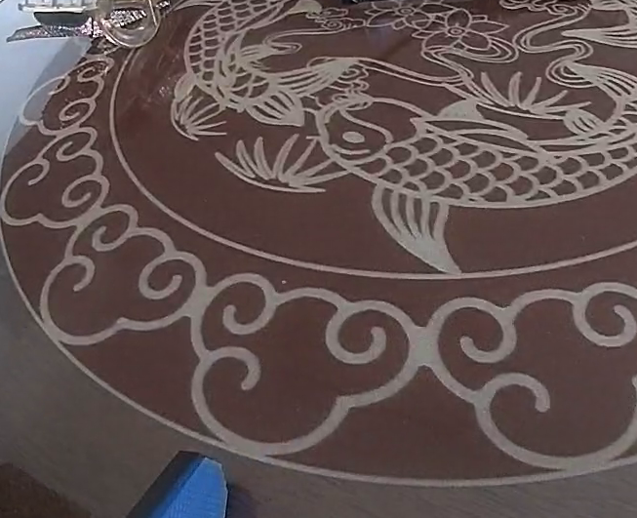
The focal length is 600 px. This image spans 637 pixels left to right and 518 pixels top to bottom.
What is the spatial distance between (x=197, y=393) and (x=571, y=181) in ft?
0.37

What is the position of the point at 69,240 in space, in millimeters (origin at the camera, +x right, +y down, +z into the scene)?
(-81, -6, 183)

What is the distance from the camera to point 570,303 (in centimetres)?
13.1

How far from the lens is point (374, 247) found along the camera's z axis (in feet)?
0.51

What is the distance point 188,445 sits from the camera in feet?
0.43

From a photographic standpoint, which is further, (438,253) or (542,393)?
(438,253)

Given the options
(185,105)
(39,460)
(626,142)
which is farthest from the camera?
(185,105)

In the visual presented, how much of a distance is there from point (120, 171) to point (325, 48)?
88 mm

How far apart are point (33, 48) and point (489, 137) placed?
25.8cm

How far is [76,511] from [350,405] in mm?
71

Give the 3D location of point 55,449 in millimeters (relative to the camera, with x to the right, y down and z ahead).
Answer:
(-69, 46, 137)

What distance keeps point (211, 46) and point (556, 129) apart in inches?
5.79

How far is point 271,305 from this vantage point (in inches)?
5.88

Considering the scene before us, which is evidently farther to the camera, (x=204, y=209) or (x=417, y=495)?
(x=204, y=209)

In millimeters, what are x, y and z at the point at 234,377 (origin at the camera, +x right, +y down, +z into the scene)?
(-20, 27, 139)

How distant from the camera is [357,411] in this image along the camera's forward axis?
0.13 metres

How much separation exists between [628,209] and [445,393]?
0.07 metres

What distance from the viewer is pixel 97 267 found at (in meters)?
0.17

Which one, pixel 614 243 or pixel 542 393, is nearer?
pixel 542 393

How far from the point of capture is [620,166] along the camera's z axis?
0.508 ft

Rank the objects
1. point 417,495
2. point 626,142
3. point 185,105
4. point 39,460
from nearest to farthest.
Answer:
point 417,495 < point 39,460 < point 626,142 < point 185,105

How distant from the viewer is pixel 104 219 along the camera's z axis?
7.27 inches

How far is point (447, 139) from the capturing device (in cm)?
17.5
